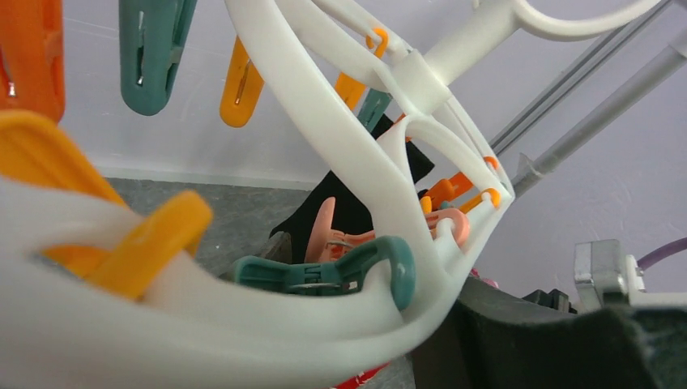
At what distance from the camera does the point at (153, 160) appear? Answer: About 57.0 centimetres.
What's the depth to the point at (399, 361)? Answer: About 57.7 centimetres.
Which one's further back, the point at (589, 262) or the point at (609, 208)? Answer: The point at (609, 208).
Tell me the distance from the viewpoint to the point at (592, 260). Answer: About 20.2 centimetres.
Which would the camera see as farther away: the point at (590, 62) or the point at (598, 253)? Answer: The point at (590, 62).
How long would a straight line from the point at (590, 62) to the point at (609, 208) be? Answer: About 26.4 centimetres.
